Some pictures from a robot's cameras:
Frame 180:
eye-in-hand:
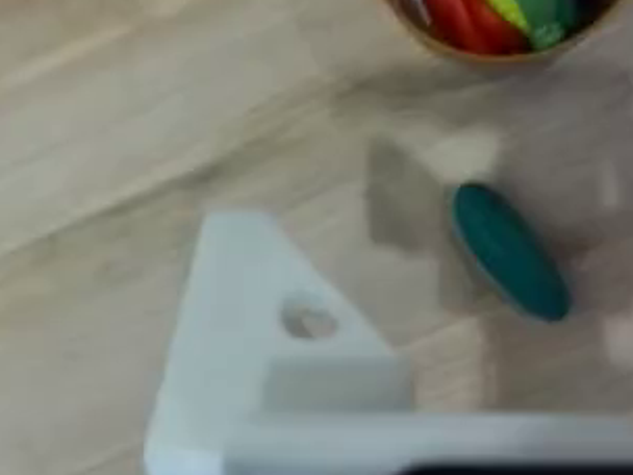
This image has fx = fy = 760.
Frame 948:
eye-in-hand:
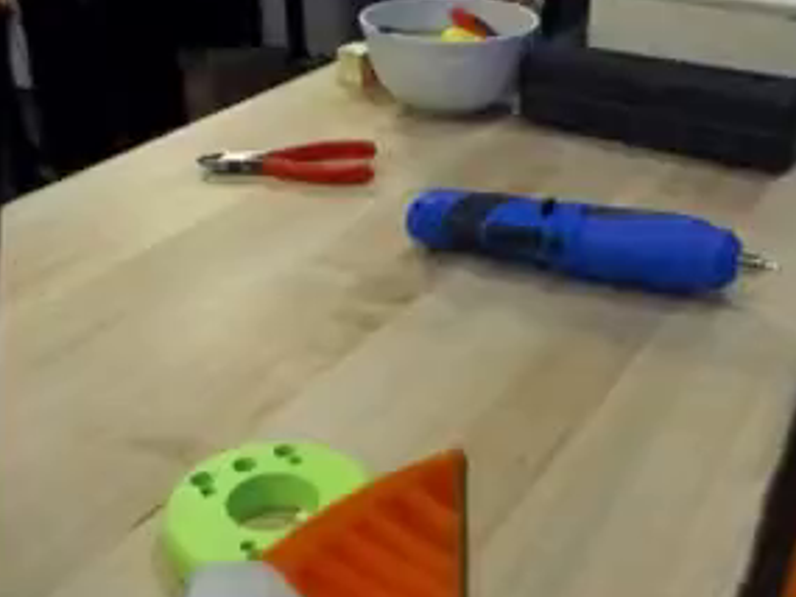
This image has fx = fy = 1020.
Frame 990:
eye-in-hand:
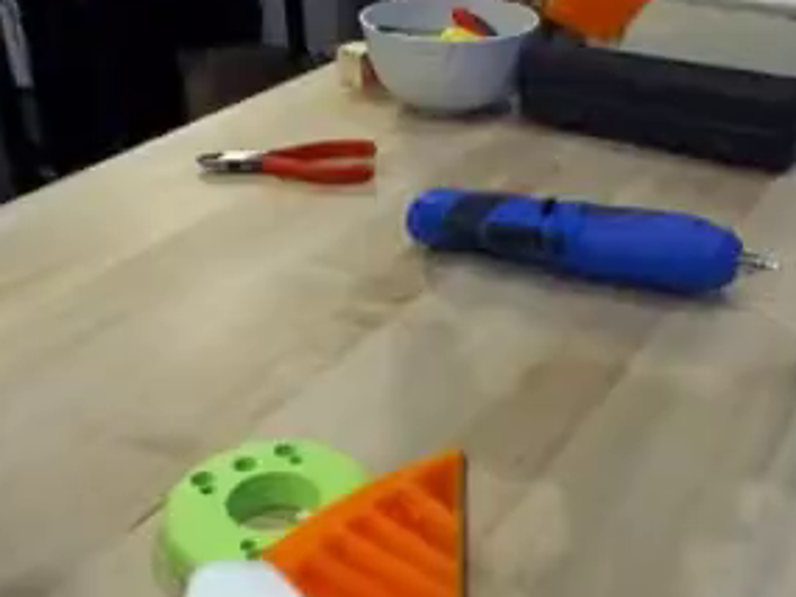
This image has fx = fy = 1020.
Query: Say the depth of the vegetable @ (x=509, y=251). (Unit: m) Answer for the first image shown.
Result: About 0.411 m.
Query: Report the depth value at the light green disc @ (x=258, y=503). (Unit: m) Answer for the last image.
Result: Roughly 0.436 m from the viewpoint.
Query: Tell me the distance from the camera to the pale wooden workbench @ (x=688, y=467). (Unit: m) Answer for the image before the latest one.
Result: 0.477 m, roughly.
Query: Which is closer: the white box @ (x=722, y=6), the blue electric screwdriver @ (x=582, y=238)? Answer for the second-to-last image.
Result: The blue electric screwdriver, I think.
